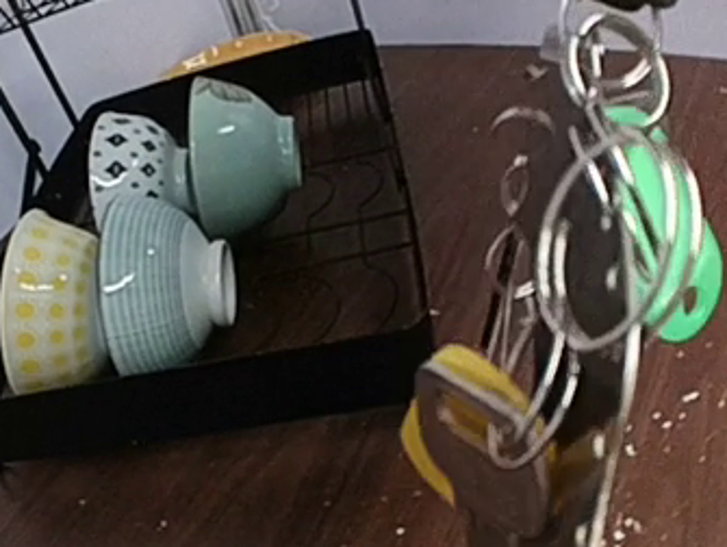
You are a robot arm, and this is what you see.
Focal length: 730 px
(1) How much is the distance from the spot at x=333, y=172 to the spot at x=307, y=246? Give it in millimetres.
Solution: 89 mm
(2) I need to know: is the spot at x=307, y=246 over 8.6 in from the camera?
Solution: Yes
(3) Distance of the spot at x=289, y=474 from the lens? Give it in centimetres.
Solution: 36.3 cm
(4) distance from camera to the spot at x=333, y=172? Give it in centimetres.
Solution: 55.9 cm
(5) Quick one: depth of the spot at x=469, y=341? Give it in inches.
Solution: 16.1 in
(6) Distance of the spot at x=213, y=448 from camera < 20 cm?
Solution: No
